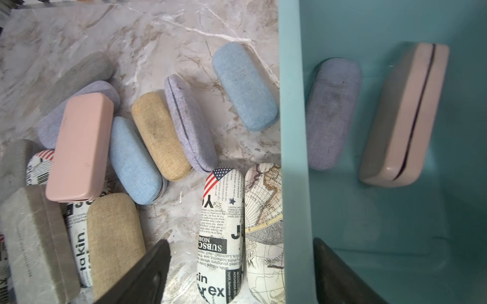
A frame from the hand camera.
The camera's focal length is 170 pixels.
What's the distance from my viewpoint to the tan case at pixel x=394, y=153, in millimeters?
177 mm
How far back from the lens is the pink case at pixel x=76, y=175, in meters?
0.247 m
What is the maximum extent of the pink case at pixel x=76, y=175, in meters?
0.160 m
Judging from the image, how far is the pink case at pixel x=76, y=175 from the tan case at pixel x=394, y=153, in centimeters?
40.4 cm
